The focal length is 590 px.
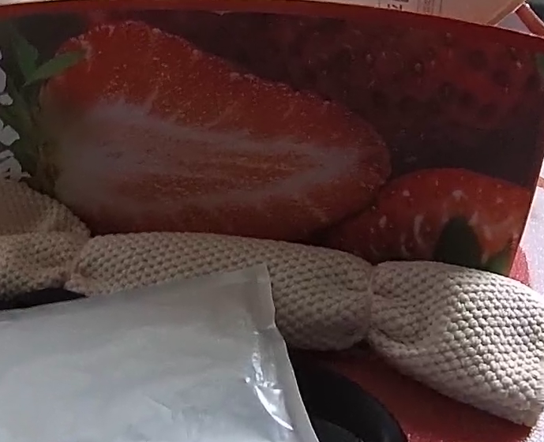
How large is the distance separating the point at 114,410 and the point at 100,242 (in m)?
0.095

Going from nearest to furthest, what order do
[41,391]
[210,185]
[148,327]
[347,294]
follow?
[41,391], [148,327], [347,294], [210,185]

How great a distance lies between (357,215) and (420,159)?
0.037 m

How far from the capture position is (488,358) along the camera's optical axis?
20.0 cm

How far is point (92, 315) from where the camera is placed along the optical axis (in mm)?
209

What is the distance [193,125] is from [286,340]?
9.5cm

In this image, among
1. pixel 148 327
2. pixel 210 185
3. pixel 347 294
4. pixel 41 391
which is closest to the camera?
pixel 41 391

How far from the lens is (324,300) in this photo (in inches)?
8.80

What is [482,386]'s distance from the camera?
197mm

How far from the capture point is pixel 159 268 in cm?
23.8

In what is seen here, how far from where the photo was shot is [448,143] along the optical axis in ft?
0.714

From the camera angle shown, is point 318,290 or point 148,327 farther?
point 318,290

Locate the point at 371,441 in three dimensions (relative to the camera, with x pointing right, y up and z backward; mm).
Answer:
(33, -70, -179)

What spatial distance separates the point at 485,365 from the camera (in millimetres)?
199

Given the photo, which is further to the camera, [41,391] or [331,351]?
[331,351]

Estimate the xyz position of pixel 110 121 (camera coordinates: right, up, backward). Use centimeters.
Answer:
(-6.9, 4.5, -24.9)

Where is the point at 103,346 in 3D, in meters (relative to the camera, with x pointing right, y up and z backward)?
(-0.059, -0.043, -0.197)

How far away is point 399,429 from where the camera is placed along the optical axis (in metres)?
0.186

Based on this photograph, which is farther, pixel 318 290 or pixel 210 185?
pixel 210 185

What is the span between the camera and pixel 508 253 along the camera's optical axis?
9.23 inches

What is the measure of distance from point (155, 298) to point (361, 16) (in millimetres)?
130

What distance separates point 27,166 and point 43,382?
129mm

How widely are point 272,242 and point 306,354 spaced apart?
0.158ft
